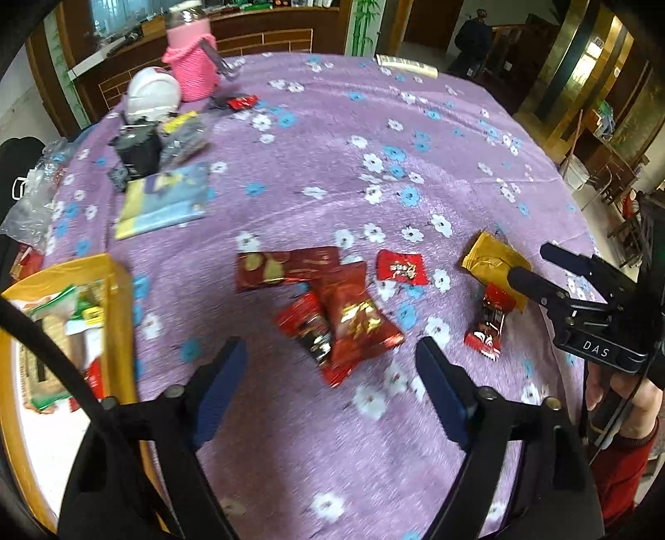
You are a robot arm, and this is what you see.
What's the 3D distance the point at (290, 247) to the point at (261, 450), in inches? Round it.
6 in
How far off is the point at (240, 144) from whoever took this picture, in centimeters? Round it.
26 cm
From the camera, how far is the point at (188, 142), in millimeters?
216 mm
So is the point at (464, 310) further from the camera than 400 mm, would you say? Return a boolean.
false
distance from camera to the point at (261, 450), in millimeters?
143 mm
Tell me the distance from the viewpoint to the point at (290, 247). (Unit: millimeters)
209 mm
